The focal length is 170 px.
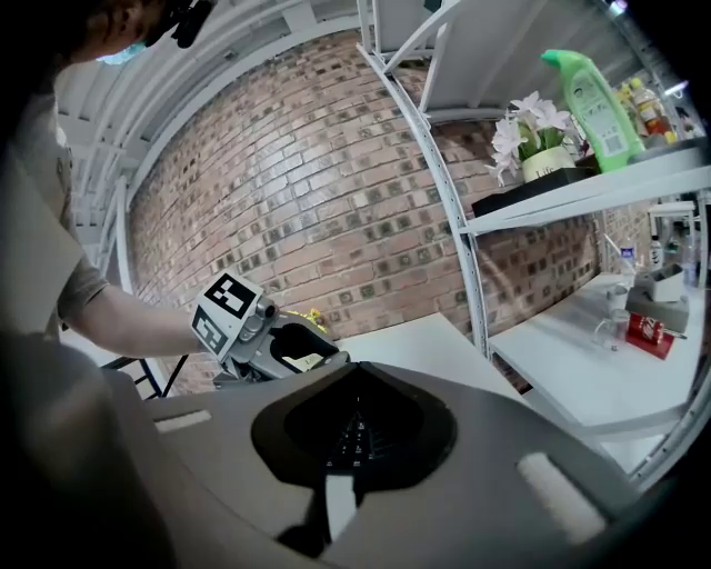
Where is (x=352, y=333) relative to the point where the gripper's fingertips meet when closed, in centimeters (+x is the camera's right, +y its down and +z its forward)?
(-1.5, 14.7, 49.3)

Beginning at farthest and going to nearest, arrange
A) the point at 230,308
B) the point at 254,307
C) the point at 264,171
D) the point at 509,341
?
the point at 264,171, the point at 509,341, the point at 254,307, the point at 230,308

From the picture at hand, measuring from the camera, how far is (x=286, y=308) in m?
0.62

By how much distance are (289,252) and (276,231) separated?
100 mm

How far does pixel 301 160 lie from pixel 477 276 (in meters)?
0.73

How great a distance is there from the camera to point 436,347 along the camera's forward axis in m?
0.37

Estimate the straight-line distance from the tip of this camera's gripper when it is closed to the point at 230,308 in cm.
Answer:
14.9

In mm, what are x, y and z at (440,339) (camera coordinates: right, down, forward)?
(211, 155, 395)

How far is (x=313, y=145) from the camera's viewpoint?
521 millimetres

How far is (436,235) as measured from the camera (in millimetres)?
518

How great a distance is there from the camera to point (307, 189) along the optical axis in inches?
21.58

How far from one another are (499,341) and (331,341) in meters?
0.57

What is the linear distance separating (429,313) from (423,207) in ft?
1.20

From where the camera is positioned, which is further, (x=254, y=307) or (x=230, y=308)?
(x=254, y=307)

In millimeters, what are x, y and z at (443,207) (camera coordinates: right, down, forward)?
(285, -243, 502)

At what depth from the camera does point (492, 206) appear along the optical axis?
33.8 centimetres

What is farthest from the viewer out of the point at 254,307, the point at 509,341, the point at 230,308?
the point at 509,341

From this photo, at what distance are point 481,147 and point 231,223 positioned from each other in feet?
3.46

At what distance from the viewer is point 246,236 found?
603 mm

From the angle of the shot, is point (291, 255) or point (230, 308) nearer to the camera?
point (230, 308)

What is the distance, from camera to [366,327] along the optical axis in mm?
590

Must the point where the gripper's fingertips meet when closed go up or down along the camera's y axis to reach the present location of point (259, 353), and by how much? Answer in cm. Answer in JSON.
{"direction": "down", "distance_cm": 3.7}

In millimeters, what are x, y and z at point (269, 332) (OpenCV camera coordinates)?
(-122, 73, 208)

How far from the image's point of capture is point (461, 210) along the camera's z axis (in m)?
0.44

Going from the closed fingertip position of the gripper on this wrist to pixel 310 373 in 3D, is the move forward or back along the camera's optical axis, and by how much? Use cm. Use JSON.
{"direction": "back", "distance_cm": 1.8}

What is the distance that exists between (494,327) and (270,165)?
1.09 m

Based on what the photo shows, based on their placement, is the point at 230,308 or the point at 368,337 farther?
the point at 368,337
